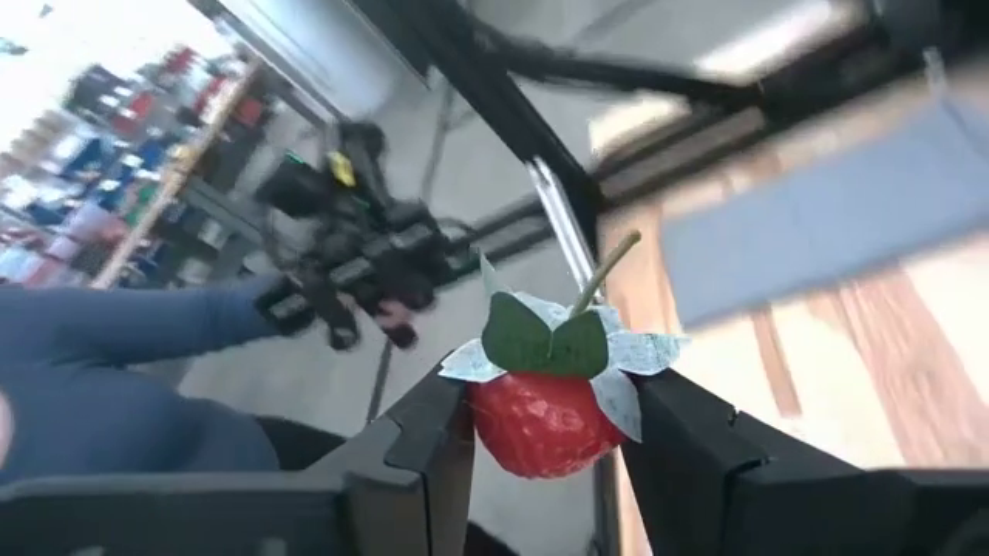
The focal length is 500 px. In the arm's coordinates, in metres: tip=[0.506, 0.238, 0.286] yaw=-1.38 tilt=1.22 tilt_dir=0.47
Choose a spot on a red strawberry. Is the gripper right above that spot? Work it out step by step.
Red strawberry: at (538, 420)
Going straight down, the gripper lands at: (543, 366)
Gap right in the picture: about 0.005 m
Gap up in the picture: about -0.020 m
Picture right, in the arm's axes = (cos(yaw), sin(yaw)) = (cos(-1.38), sin(-1.38)) = (0.190, -0.982)
Picture up, in the arm's axes = (-sin(yaw), cos(yaw)) = (0.982, 0.190)
Move = gap right * picture right + gap up * picture up = 0.005 * (0.190, -0.982) + (-0.020) * (0.982, 0.190) = (-0.019, -0.009) m
Target = tip + move = (0.506, 0.238) + (-0.019, -0.009) = (0.487, 0.229) m
Distance to move = sqrt((-0.019)^2 + (-0.009)^2) = 0.021 m
Lined up (within 0.02 m)? 0.021 >= 0.02, so no
